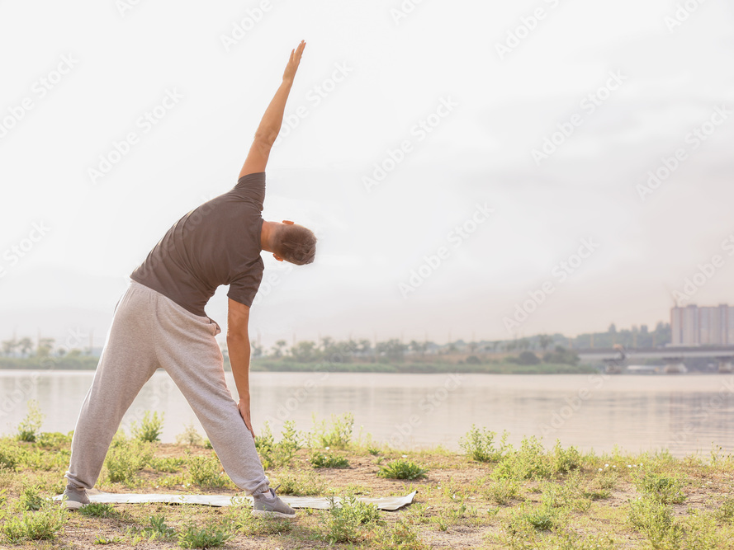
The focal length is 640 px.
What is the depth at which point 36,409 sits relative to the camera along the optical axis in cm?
744

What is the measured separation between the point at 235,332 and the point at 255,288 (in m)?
0.29

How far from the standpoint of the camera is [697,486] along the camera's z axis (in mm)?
4858

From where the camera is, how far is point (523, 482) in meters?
5.02

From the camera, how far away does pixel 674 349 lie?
181ft

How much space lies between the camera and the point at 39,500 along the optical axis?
378 centimetres

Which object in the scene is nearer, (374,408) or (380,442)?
(380,442)

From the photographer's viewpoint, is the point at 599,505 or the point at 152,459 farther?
the point at 152,459

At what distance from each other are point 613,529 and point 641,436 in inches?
270

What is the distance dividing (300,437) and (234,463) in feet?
11.2

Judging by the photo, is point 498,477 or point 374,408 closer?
point 498,477

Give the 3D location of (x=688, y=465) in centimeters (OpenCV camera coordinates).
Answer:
(286, 170, 582)

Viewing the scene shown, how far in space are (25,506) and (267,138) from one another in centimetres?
260

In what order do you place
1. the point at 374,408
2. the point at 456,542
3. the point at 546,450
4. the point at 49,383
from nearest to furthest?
the point at 456,542
the point at 546,450
the point at 374,408
the point at 49,383

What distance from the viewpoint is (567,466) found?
549cm

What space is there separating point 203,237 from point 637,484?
11.6 feet

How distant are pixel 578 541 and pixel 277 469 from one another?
3.22 meters

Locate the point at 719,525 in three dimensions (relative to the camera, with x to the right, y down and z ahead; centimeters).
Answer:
(195, 139, 361)

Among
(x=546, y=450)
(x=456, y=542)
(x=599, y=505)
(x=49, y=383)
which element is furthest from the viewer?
(x=49, y=383)

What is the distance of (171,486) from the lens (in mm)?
4974

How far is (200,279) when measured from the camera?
3787mm

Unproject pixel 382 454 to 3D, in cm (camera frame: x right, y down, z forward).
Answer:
(16, 187, 670)

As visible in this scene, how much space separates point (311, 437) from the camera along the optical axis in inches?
279
